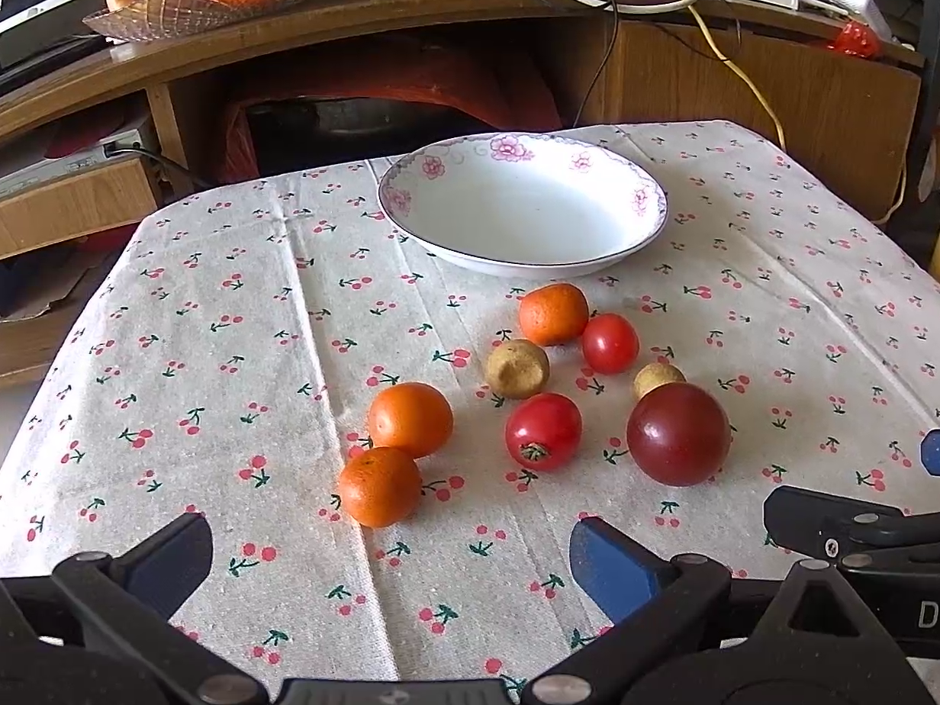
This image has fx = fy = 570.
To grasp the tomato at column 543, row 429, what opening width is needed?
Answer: 1.2 inches
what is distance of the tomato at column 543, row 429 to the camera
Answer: 8.1 inches
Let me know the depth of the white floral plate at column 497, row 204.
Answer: 14.1 inches
